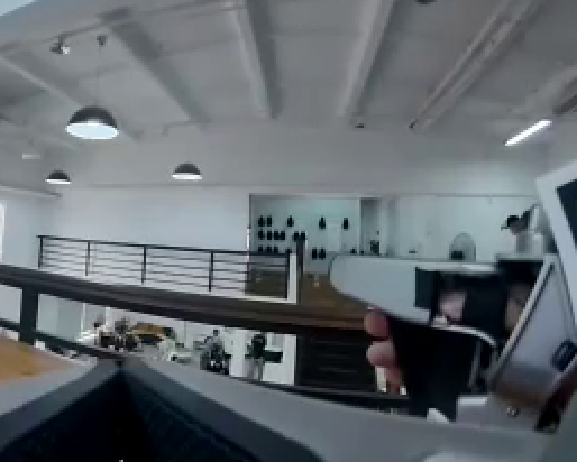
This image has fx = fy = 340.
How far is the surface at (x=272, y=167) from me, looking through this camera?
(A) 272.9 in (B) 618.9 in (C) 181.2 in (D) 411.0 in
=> (A)
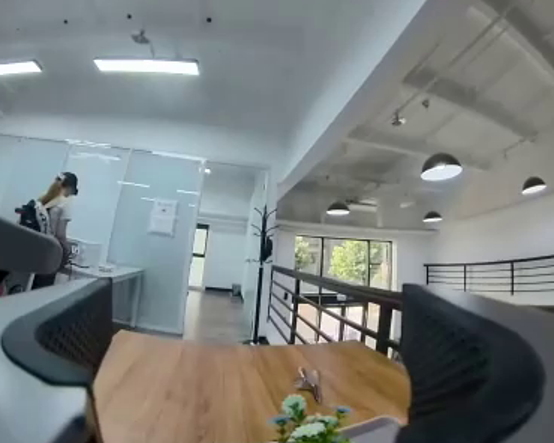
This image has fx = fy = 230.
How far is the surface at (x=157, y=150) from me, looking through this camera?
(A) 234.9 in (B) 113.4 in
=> (B)
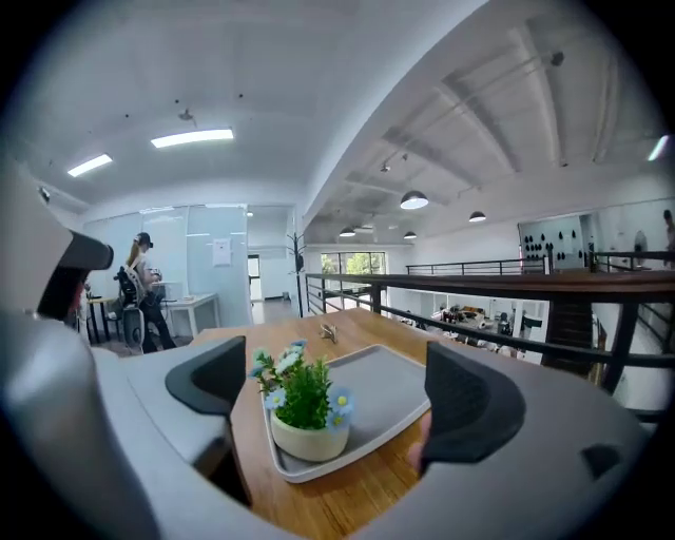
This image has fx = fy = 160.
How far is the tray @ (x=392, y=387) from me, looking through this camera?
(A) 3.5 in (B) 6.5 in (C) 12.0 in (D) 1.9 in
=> (C)
